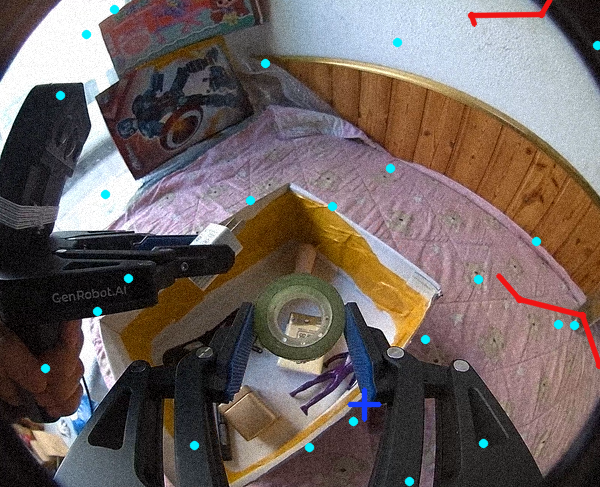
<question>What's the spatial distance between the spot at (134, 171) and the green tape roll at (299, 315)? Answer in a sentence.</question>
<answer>It comes to 645 millimetres.</answer>
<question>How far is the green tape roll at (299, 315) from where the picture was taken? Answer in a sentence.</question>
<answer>I'd say 286 millimetres.</answer>
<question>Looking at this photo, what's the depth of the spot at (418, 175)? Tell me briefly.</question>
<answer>489 millimetres, roughly.</answer>
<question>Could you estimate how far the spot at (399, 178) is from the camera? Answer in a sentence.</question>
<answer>It's roughly 478 millimetres from the lens.</answer>
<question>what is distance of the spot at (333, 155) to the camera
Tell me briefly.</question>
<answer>537 millimetres.</answer>
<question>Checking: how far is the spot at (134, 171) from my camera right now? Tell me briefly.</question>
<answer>Maybe 545 millimetres.</answer>
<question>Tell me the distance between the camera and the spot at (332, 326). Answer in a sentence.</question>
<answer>It's roughly 109 millimetres from the lens.</answer>
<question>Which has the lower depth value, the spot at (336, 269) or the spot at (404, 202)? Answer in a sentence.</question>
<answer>It's the spot at (336, 269).</answer>
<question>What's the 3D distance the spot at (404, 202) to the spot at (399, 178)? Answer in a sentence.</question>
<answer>The distance is about 82 millimetres.</answer>
